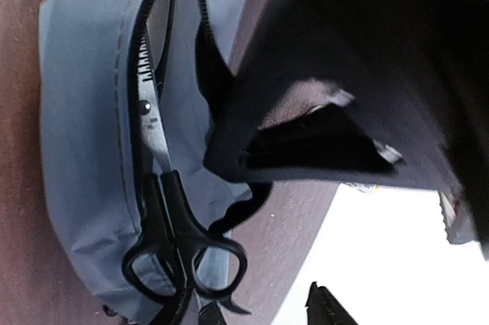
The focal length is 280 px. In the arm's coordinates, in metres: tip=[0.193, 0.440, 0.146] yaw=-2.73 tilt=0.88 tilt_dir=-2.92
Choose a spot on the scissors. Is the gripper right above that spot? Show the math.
Scissors: at (173, 237)
Going straight down, the gripper lands at: (95, 168)
Error right in the image ≈ -0.005 m, ignoring height (the point only appears right of the landing spot because of the viewpoint)
Error up in the image ≈ 0.014 m, ignoring height (the point only appears below the landing spot because of the viewpoint)
Image right, in the arm's axes = (cos(yaw), sin(yaw)) = (cos(-2.73), sin(-2.73)) = (-0.916, -0.400)
Image up, in the arm's axes = (-sin(yaw), cos(yaw)) = (0.400, -0.916)
Move = error right × image right + error up × image up = -0.005 × (-0.916, -0.400) + 0.014 × (0.400, -0.916) = (0.010, -0.011) m
New position = tip + move = (0.193, 0.440) + (0.010, -0.011) = (0.203, 0.429) m
Length of the move = √(0.010² + (-0.011)²) = 0.015 m
Lined up (within 0.02 m)? 0.015 < 0.02, so yes
